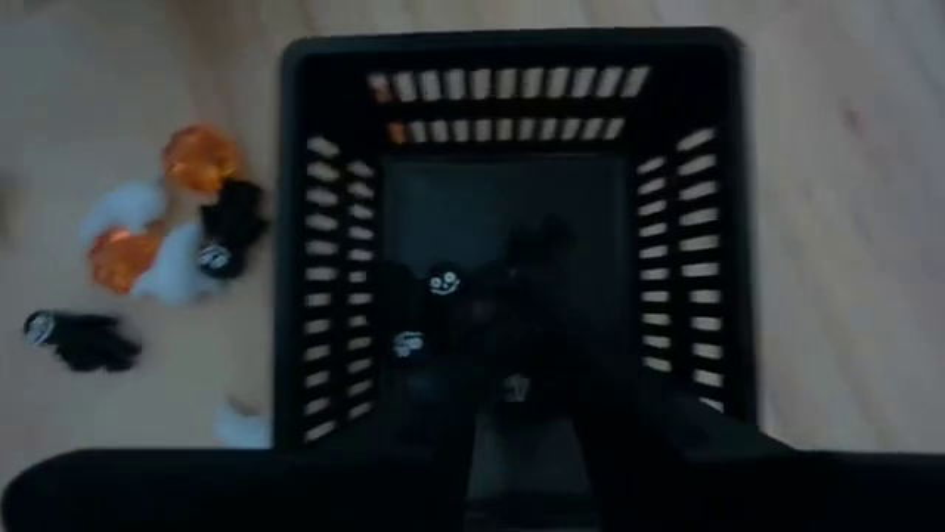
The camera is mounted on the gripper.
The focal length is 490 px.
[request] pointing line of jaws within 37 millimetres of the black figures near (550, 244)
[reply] Yes
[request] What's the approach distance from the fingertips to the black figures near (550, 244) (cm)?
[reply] 6.0
